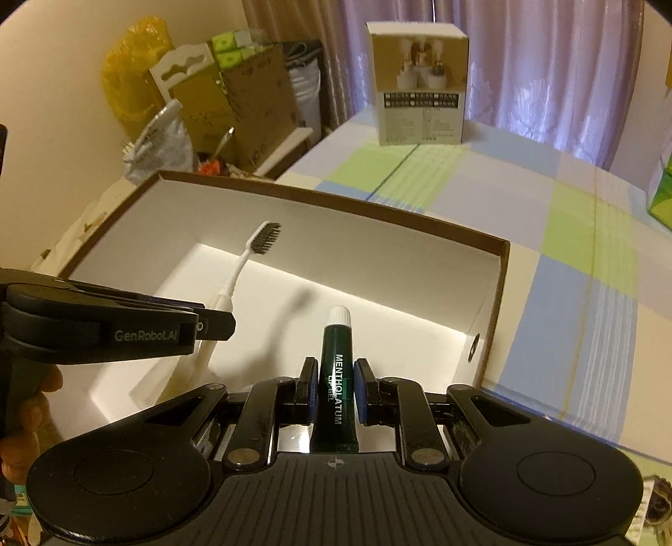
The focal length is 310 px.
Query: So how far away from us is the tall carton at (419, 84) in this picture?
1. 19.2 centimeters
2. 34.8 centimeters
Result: 2. 34.8 centimeters
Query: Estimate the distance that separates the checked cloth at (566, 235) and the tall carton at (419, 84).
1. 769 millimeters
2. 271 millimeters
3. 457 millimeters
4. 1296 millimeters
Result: 2. 271 millimeters
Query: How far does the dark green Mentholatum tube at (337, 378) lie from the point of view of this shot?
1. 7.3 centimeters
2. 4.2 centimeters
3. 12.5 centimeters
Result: 3. 12.5 centimeters
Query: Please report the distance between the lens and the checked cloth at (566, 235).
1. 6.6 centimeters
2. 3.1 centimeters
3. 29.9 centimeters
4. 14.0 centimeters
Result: 3. 29.9 centimeters
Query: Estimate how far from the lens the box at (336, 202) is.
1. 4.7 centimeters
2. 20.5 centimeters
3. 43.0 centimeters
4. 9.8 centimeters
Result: 2. 20.5 centimeters
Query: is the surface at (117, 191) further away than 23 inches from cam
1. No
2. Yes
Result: 2. Yes
